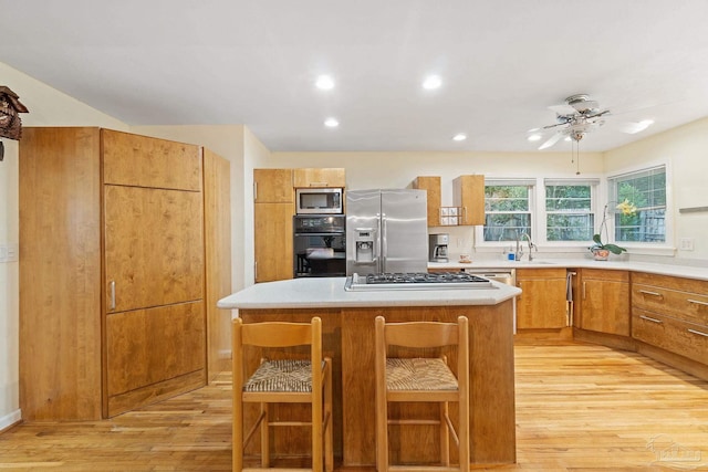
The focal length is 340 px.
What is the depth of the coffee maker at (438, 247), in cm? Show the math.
Edge pixels: (438, 233), (438, 262)
Physical size: about 36.6 cm
Apparent size = 262 - 233 = 29 px
Distance = focal length * physical size / apparent size = 340 * 36.6 / 29 = 429.1 cm
